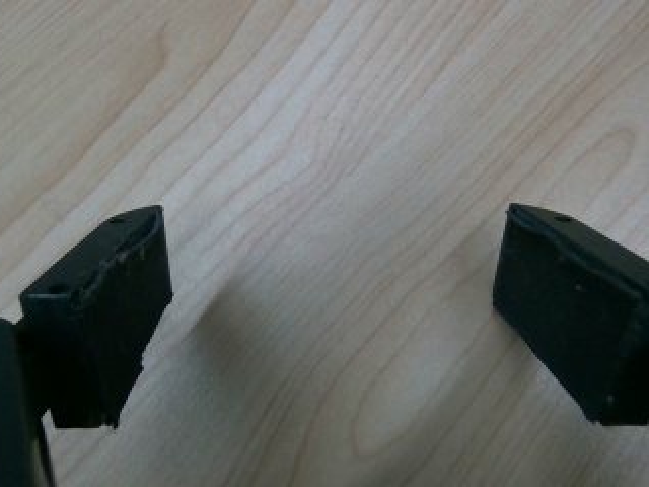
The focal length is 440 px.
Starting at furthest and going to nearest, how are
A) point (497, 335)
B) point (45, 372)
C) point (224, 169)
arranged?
1. point (224, 169)
2. point (497, 335)
3. point (45, 372)

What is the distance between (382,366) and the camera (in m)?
0.10

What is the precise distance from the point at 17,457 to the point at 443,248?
91 mm

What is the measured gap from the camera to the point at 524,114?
120mm

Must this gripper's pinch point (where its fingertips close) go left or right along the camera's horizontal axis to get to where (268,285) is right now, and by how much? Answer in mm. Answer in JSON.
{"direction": "left", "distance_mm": 18}

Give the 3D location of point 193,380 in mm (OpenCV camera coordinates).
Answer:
(-31, 32, 103)

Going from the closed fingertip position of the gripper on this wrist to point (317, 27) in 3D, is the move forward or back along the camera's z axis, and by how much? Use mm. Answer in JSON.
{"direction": "forward", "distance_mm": 25}

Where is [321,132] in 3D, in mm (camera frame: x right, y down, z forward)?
(-1, -31, 123)

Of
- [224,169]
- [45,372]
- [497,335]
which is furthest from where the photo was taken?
[224,169]

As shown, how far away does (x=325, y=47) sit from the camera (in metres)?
0.13

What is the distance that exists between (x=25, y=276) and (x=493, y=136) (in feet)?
0.43

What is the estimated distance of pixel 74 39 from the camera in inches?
5.75

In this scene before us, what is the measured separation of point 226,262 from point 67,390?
2.03 inches

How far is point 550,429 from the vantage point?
0.09 metres

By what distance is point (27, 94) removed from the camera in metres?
0.14

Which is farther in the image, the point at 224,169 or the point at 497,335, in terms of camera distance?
the point at 224,169

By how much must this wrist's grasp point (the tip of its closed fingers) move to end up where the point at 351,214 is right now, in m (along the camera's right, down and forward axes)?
(0.003, -0.010, 0.002)

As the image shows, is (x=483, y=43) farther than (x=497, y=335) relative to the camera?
Yes

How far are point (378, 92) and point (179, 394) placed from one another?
0.315 feet

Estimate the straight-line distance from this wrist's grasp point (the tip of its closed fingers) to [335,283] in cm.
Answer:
0.9

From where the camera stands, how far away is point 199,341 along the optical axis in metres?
0.11

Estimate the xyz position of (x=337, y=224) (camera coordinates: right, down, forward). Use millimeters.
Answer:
(3, -5, 113)

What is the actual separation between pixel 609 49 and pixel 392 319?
0.10 m

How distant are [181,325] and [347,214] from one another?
50 mm

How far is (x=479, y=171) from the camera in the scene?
115 millimetres

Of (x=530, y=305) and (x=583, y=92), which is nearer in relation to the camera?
(x=530, y=305)

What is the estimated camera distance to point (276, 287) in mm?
109
